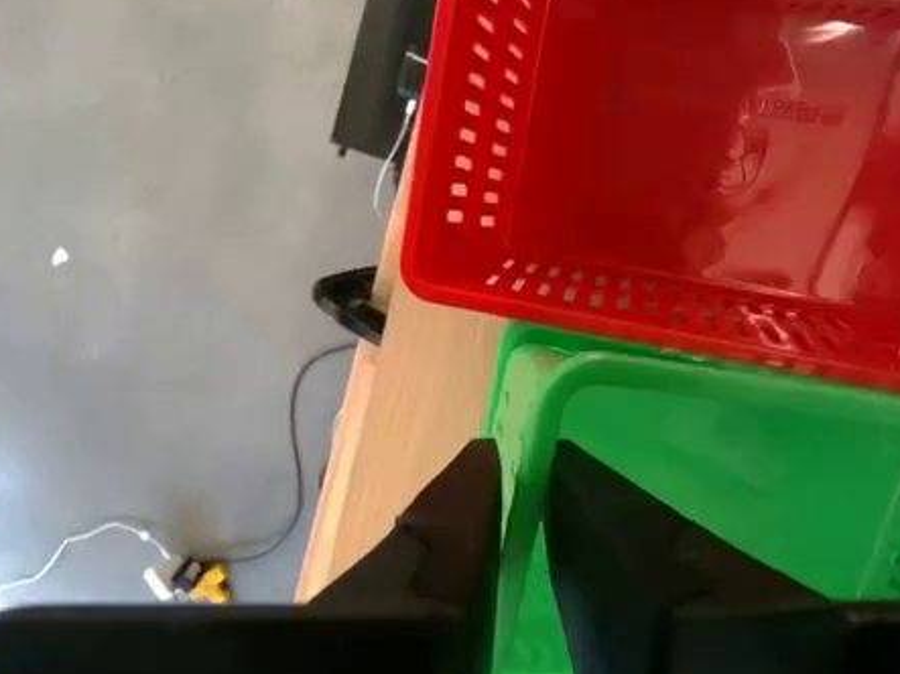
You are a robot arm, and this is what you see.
Q1. Based on the wrist camera, what up or down move of the end effector aligns it with the red basket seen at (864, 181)? Tell me briefly.
A1. Moving 36 mm up aligns it.

Q2. How far should you strafe to line up with the red basket? Tell me briefly.
A2. 119 mm right or so.

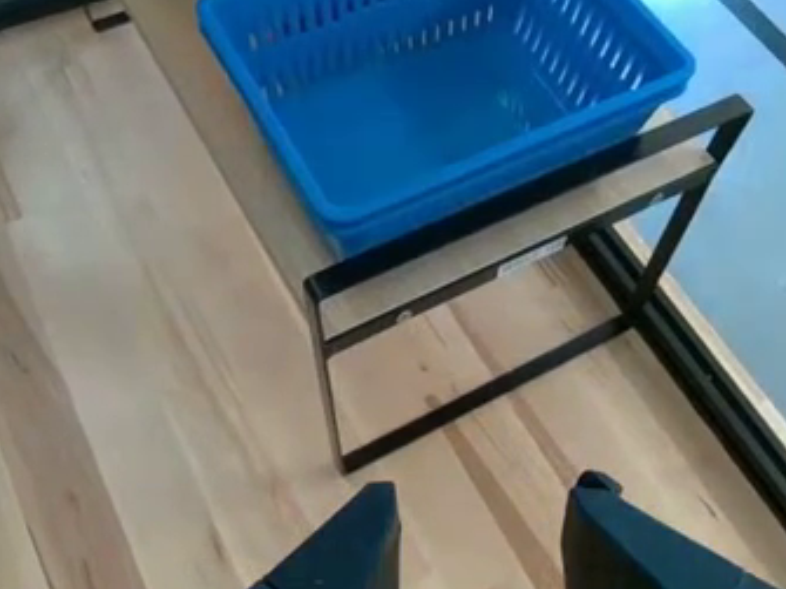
Q3. Based on the wrist camera, what up or down move of the end effector aligns it with the blue basket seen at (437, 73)? Tell me briefly.
A3. Moving 66 mm up aligns it.

Q4. How far should you strafe to line up with the blue basket? Tell me briefly.
A4. 3 mm left or so.

